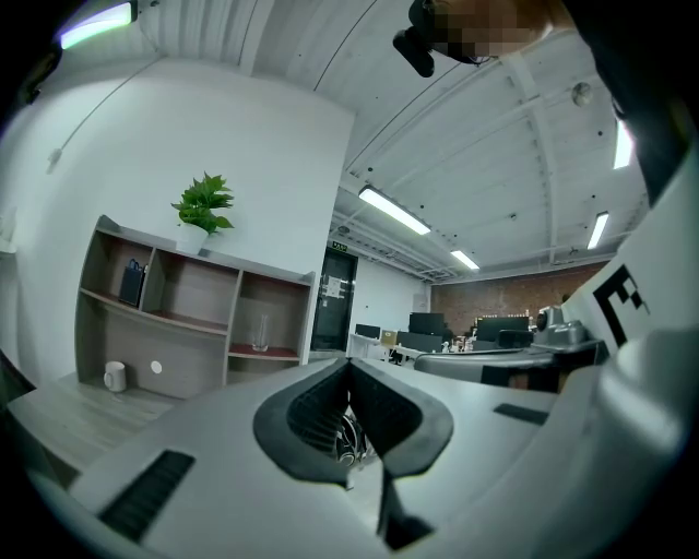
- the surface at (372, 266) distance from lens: 419.9 cm
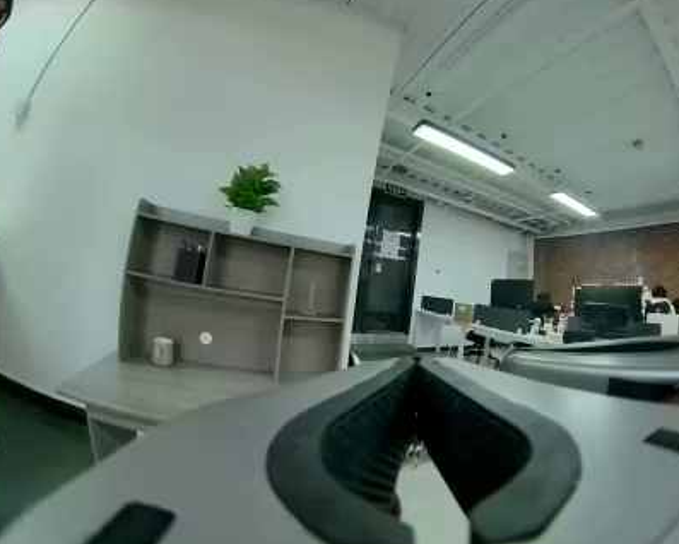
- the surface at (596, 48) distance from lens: 72.3 cm
